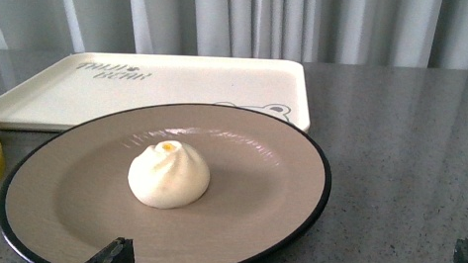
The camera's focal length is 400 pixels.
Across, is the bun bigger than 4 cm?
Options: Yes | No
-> Yes
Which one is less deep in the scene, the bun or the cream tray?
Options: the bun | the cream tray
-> the bun
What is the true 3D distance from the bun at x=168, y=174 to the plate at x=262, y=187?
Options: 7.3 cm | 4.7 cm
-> 7.3 cm
